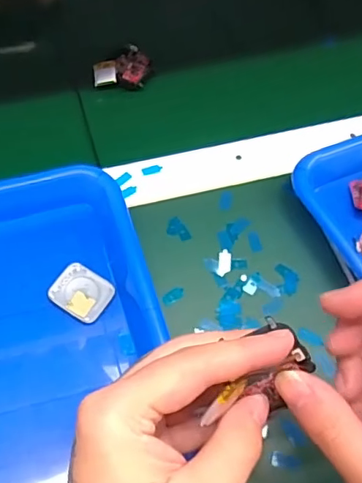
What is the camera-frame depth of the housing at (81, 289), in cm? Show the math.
Edge pixels: (57, 277), (105, 308)
Actual size parallel to the image plane: about 3.9 cm
Size in the image = sqrt((105 - 57)^2 + (308 - 277)^2) = 57 px
Focal length: about 500 px
Depth = focal length * actual size / size in the image = 500 * 3.9 / 57 = 34.2 cm
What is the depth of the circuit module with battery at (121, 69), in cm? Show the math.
Edge pixels: (92, 68), (151, 68)
Actual size parallel to the image plane: about 5.3 cm
Size in the image = 151 - 92 = 59 px
Depth = focal length * actual size / size in the image = 500 * 5.3 / 59 = 44.9 cm
